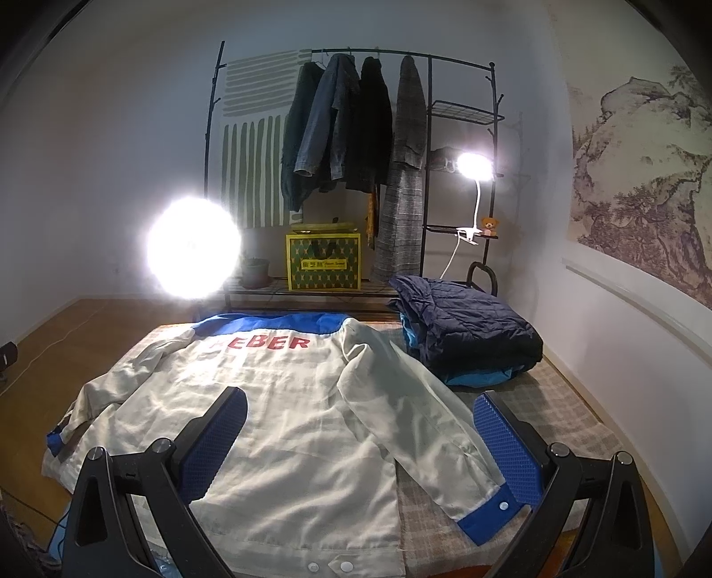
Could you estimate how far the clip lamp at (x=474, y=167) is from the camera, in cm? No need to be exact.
Approximately 90 cm.
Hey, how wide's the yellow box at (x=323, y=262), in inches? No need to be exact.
The yellow box at (x=323, y=262): about 13 in.
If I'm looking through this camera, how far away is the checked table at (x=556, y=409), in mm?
The checked table at (x=556, y=409) sits about 450 mm away.
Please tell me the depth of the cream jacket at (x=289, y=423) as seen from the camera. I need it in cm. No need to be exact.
43 cm or so.
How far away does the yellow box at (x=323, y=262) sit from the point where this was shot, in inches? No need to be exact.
Approximately 48 in.
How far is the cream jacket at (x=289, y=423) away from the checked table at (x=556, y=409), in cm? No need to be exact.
55 cm
